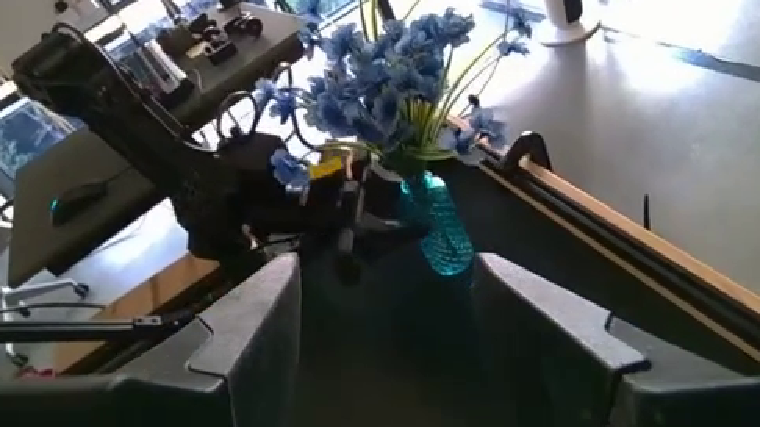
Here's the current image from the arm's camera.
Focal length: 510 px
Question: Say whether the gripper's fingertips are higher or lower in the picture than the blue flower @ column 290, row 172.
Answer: lower

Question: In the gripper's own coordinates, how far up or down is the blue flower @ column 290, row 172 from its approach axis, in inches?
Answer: 4.4 down

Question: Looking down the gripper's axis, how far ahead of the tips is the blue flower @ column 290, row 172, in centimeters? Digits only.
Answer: 39.3

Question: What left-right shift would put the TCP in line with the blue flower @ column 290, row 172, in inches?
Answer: 2.9 left

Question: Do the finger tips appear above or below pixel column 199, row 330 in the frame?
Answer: above

